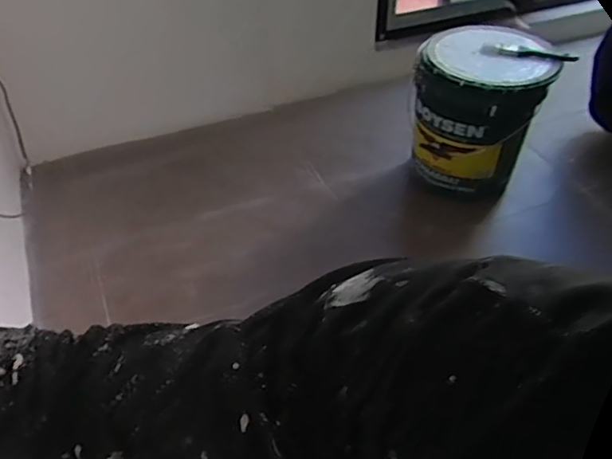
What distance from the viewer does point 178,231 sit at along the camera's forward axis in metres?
1.426

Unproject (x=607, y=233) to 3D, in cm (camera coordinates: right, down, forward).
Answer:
(86.8, 1.3, 165.5)

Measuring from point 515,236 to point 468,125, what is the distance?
1.223 feet

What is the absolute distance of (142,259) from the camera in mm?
1399

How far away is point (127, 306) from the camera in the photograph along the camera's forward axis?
1.316m

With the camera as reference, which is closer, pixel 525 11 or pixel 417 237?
pixel 417 237

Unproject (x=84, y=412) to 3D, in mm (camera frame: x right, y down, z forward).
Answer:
(-113, 93, 292)

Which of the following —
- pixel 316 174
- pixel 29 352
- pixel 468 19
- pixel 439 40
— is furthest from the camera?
pixel 468 19

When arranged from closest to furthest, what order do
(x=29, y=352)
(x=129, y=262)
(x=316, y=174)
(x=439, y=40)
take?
1. (x=29, y=352)
2. (x=129, y=262)
3. (x=439, y=40)
4. (x=316, y=174)

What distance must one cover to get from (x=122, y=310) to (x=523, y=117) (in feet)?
3.480

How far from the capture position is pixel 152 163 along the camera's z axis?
167.4cm

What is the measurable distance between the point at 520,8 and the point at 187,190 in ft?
6.069

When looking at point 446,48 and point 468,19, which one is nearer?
point 446,48

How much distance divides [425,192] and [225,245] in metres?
0.554

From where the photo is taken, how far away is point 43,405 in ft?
0.955

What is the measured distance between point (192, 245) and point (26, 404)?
1121mm

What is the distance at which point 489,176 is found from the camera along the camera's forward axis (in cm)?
156.8

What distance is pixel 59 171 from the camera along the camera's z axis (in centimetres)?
155.6

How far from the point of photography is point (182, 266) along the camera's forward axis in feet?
4.520

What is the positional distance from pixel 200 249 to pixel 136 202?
0.316 metres

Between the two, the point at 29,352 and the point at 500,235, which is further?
the point at 500,235

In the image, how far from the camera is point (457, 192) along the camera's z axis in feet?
5.194

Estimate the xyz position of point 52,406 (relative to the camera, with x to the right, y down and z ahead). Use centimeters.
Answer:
(-12.8, 9.0, 29.2)
